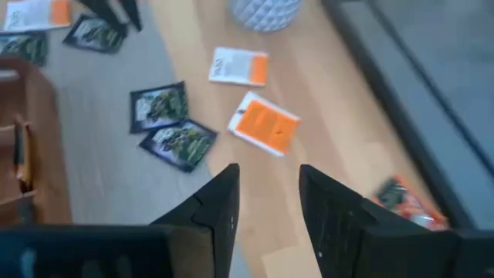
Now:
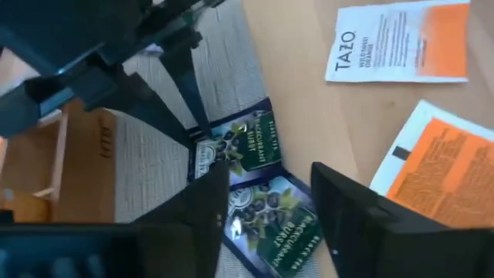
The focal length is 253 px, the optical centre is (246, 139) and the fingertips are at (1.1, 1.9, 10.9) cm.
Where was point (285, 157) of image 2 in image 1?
[190, 113]
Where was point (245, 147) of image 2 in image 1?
[169, 106]
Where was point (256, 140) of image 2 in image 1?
[176, 103]
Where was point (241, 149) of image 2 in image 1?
[167, 107]
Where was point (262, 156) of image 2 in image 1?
[179, 112]
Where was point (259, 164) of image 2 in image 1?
[177, 116]
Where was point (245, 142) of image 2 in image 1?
[169, 104]
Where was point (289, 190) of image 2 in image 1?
[192, 127]
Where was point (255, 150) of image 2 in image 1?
[175, 109]
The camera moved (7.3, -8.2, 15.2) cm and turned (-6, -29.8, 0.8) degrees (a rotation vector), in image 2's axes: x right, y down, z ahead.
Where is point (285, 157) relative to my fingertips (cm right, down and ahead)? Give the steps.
Match in image 1: (190, 113)
Lens distortion: small
Corrected for the turn = (190, 113) rotated by (6, 29.8, -0.8) degrees = (325, 84)
Parallax in y = 84 - 157 = -73 px
Pixels from centre = 84 - 139 = -55 px
Depth = (focal length * move down - pixels from centre * move ahead) / parallax = (253 * (-8.2) - (-55) * 15.2) / (-73) = (-2074.6 - (-836)) / (-73) = -1238.6 / (-73) = 17.0 cm
Right of the camera = (x - centre x) * depth / focal length = (285 - 246) * 17.0 / 253 = 2.6 cm
Down from the camera = (y - centre y) * depth / focal length = (157 - 139) * 17.0 / 253 = 1.2 cm
From the fingertips = (right, down, depth) - fingertips = (2.6, 1.2, 17.0) - (1.1, 1.9, 10.9) = (1.5, -0.7, 6.1) cm
Between the fingers? no
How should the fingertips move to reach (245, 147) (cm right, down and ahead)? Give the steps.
Match in image 1: (169, 106)
Lens distortion: small
Corrected for the turn = (169, 106) rotated by (6, 29.8, -0.8) degrees = (303, 79)
Parallax in y = 79 - 147 = -68 px
Pixels from centre = 79 - 139 = -60 px
Depth = (focal length * move down - pixels from centre * move ahead) / parallax = (253 * (-8.2) - (-60) * 15.2) / (-68) = (-2074.6 - (-912)) / (-68) = -1162.6 / (-68) = 17.1 cm
Right of the camera = (x - centre x) * depth / focal length = (245 - 246) * 17.1 / 253 = -0.1 cm
Down from the camera = (y - centre y) * depth / focal length = (147 - 139) * 17.1 / 253 = 0.5 cm
From the fingertips = (right, down, depth) - fingertips = (-0.1, 0.5, 17.1) - (1.1, 1.9, 10.9) = (-1.2, -1.4, 6.2) cm
Between the fingers? no
